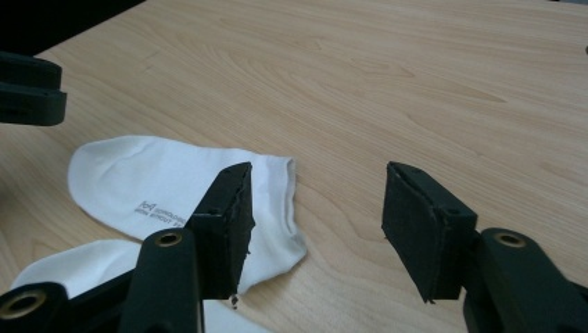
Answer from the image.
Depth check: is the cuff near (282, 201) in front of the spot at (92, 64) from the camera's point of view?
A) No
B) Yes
B)
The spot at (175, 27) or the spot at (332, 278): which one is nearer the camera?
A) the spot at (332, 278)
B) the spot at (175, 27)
A)
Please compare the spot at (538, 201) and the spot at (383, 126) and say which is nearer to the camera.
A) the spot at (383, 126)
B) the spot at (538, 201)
B)
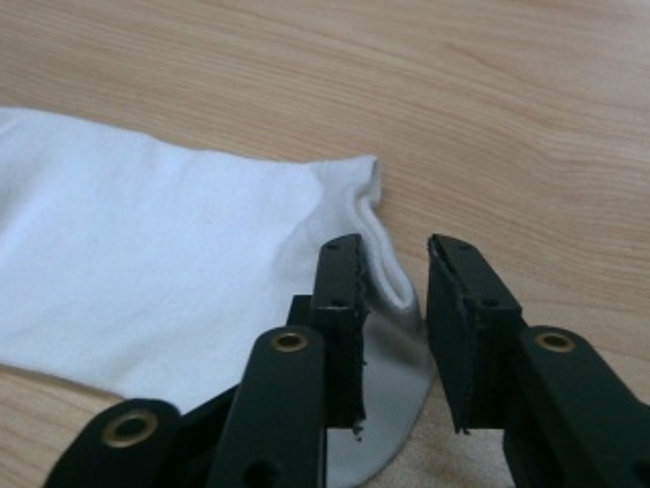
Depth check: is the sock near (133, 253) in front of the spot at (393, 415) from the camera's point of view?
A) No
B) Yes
A)
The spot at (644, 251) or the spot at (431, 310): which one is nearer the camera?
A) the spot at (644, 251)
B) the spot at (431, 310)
B)
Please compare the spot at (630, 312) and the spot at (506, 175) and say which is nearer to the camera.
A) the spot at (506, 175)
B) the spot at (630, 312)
B)
